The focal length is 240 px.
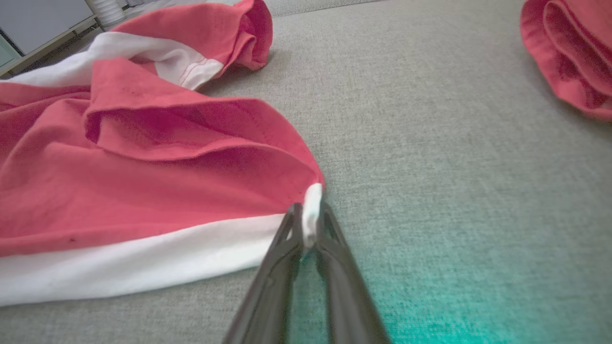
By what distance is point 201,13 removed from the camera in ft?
0.48

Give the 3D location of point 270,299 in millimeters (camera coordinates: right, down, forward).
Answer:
(-9, 29, 62)

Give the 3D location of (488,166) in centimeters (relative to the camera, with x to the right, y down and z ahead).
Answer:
(7.9, -1.1, 10.0)

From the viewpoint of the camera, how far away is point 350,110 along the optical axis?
5.21 inches

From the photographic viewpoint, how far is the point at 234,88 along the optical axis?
0.16 m

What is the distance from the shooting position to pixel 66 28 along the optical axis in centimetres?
184.7

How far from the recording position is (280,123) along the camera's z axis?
0.373ft

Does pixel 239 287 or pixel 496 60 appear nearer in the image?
pixel 239 287

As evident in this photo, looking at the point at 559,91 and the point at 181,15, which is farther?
the point at 181,15

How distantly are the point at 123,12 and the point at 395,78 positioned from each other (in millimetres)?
3711

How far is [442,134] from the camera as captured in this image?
11.4cm

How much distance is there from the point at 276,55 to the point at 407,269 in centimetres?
18.0

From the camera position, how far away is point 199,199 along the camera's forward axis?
10.5cm

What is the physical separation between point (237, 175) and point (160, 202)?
37 millimetres

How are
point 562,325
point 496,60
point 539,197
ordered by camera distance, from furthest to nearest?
point 496,60
point 539,197
point 562,325

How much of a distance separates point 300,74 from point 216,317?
15.0 cm

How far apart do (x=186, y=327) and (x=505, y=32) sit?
0.27m

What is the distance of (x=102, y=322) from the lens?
88 mm

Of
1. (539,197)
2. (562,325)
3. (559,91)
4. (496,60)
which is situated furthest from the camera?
(496,60)

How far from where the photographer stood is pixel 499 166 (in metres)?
0.10

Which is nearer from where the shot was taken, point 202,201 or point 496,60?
point 202,201

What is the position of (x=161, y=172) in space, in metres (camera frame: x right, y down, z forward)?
(-0.065, -0.008, 0.105)
